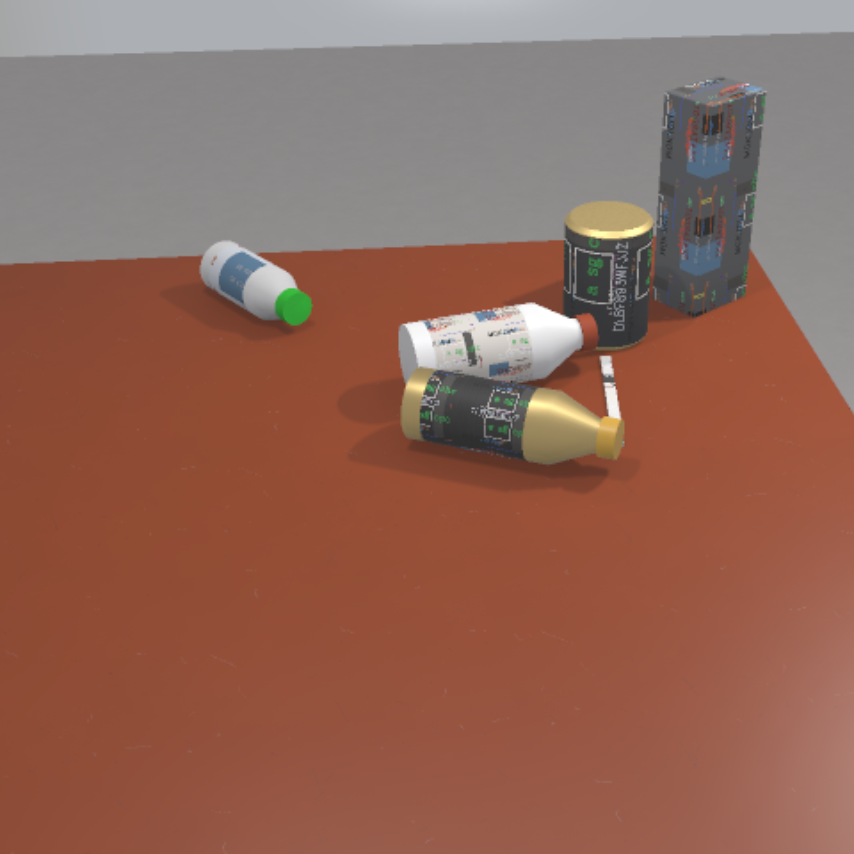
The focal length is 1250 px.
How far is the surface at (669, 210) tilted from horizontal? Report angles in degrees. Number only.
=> 90
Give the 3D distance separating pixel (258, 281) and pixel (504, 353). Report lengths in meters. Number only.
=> 0.25
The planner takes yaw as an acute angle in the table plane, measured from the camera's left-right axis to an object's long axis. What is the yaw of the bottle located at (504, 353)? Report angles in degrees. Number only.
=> 16
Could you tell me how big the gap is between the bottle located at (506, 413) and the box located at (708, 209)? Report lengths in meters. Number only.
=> 0.24
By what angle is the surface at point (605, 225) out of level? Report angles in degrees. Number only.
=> 2
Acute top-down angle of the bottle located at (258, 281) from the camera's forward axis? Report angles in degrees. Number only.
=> 38
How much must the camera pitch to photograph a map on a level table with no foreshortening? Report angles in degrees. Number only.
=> 58
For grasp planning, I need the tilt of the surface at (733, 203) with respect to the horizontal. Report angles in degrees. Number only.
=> 90
